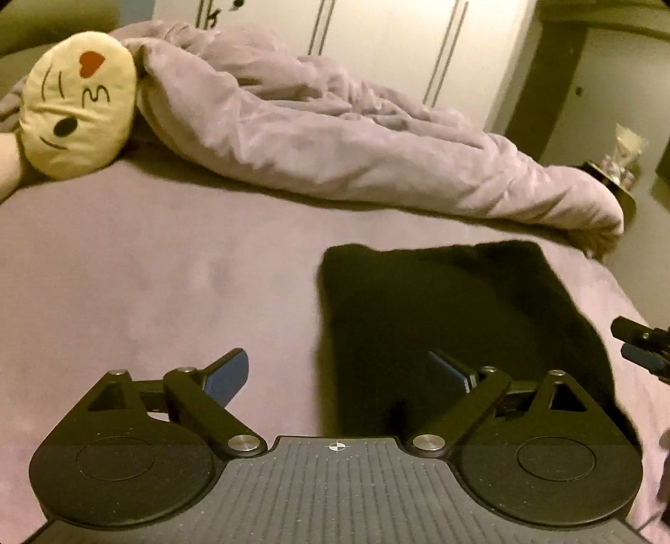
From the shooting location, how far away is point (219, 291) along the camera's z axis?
29.9 centimetres

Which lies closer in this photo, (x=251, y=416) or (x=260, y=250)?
(x=251, y=416)

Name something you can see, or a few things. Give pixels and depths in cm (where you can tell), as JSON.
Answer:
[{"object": "black knit garment", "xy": [452, 318]}, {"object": "purple bed sheet", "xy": [147, 284], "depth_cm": 27.8}, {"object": "rumpled purple duvet", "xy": [335, 138], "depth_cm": 46.8}, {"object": "red heart", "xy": [91, 64]}]

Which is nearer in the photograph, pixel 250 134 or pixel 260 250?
pixel 260 250

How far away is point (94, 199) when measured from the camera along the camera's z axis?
366mm

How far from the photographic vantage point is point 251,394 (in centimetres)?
22.5

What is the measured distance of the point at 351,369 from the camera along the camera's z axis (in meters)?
0.230

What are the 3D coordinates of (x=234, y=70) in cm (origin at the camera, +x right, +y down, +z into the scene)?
(-22.1, -45.2, 54.6)

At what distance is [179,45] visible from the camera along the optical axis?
0.610 m

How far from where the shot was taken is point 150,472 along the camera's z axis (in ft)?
0.147

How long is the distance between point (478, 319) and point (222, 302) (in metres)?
0.237

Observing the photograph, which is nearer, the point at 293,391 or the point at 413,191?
the point at 293,391

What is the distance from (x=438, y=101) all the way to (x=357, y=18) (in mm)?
749

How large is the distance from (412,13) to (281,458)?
2.151 metres

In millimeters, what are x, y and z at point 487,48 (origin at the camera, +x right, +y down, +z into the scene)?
(976, -1474, 1433)

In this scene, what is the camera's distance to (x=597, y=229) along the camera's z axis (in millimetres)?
584

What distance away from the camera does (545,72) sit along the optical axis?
7.498 ft

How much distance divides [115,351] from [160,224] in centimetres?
20.0
